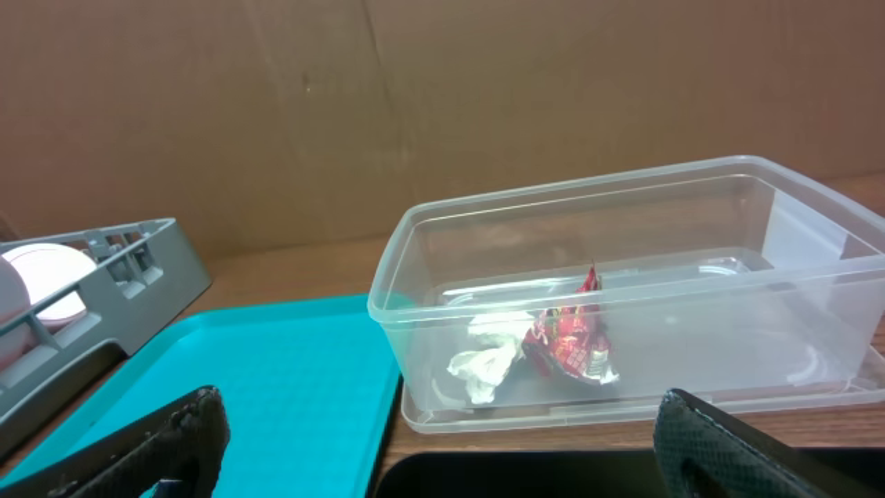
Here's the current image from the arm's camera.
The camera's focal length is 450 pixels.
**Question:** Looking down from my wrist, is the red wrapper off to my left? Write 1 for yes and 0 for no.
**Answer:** 0

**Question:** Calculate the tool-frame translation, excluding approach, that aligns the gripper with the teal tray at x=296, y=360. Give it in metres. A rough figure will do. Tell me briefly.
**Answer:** It's 0.14m left and 0.21m down.

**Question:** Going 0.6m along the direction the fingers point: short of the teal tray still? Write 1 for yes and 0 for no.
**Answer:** 0

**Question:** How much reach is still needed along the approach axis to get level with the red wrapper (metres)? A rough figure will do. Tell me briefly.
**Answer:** I'd say 0.16m.

